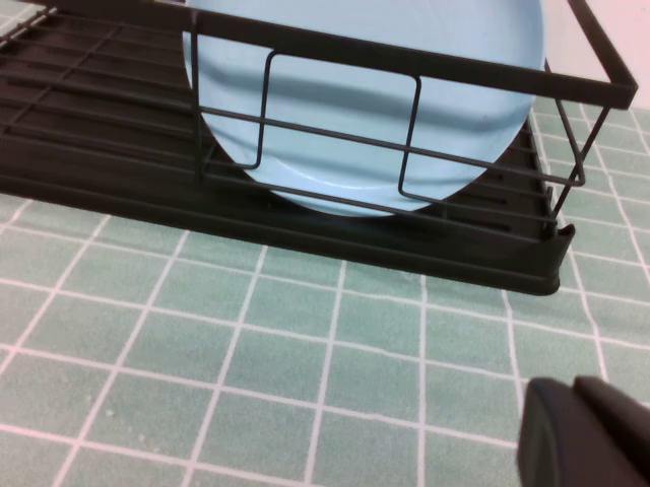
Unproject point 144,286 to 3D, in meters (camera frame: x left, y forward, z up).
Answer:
(0.097, 0.346, -0.020)

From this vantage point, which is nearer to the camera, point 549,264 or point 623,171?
point 549,264

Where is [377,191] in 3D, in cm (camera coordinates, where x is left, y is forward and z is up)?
(-3.8, 38.9, 3.8)

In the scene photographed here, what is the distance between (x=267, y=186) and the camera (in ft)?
1.236

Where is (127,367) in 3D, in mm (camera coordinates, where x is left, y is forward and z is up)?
(93, 305, -58)

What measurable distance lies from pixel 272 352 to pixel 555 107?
0.390 metres

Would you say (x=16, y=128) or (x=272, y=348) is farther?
(x=16, y=128)

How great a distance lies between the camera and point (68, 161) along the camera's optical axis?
400 mm

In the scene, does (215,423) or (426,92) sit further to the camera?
(426,92)

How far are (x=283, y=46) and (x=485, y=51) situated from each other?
12.0 centimetres

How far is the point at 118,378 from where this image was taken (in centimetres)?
29.9

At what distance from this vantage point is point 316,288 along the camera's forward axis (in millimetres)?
361

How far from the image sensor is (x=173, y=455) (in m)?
0.272

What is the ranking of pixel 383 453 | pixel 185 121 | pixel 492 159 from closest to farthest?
pixel 383 453, pixel 492 159, pixel 185 121

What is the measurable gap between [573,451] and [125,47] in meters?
0.520

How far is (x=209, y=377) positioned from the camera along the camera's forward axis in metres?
0.305

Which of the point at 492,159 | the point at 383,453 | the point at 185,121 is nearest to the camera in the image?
the point at 383,453

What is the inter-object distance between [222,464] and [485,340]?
0.529ft

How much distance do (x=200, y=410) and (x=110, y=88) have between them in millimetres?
286

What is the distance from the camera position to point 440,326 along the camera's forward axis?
350mm

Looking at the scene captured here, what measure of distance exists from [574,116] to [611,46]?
24.3 cm

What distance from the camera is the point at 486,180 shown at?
0.441 meters

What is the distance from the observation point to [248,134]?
0.381m
